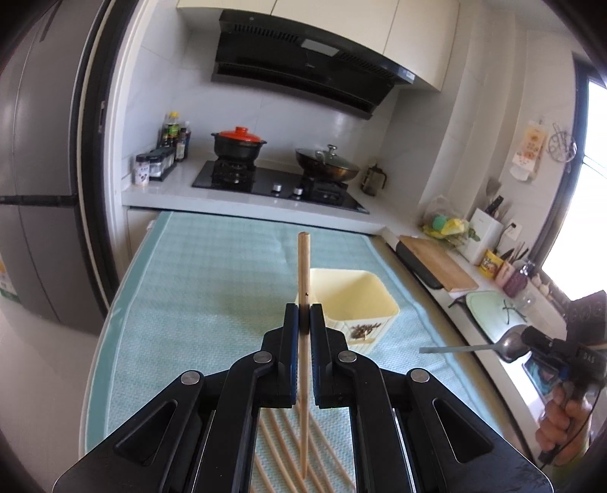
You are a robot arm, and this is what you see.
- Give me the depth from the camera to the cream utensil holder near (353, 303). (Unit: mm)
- 458 mm
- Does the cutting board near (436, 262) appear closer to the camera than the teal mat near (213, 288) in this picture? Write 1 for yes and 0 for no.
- 0
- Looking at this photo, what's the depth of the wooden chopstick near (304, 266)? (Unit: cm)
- 13.0 cm
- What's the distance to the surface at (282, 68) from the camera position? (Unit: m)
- 0.835 m
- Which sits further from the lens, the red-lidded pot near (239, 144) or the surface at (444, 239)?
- The surface at (444, 239)
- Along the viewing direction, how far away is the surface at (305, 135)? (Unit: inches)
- 46.9 in
